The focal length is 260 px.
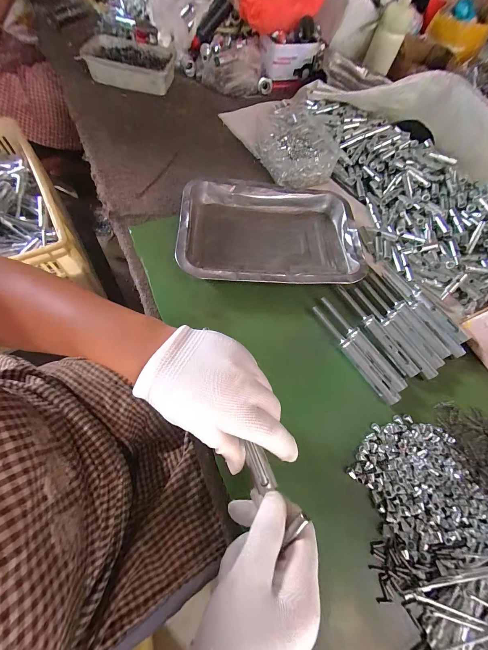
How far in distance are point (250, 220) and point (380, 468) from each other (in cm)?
37.3

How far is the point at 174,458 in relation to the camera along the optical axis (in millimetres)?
392

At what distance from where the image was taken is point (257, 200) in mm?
420

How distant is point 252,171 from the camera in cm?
50.0

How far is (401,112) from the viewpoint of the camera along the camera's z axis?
1.687ft

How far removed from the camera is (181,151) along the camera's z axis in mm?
501

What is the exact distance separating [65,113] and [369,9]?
2.726ft

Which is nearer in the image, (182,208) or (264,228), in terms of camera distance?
(182,208)

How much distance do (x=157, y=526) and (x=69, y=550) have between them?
13.2 cm

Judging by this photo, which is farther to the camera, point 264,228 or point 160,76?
point 160,76

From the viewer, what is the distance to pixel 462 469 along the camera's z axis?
27.0 cm

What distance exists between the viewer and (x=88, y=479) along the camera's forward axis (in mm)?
292

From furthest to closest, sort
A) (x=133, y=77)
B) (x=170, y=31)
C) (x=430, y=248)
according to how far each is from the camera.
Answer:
1. (x=170, y=31)
2. (x=133, y=77)
3. (x=430, y=248)

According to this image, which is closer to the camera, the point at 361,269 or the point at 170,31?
the point at 361,269

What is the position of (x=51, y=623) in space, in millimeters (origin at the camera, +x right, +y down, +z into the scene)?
(-125, 195, 169)

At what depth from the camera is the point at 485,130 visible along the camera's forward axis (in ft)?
1.54

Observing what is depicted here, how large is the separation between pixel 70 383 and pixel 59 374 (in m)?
0.03

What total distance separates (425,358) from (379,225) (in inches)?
9.08

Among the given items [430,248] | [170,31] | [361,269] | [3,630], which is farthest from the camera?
[170,31]

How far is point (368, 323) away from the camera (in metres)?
0.33

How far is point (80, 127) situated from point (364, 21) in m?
0.71

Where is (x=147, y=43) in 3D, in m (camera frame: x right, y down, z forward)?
(-0.222, -0.643, 0.596)

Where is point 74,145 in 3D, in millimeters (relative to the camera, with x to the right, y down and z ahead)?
(-510, -543, 786)
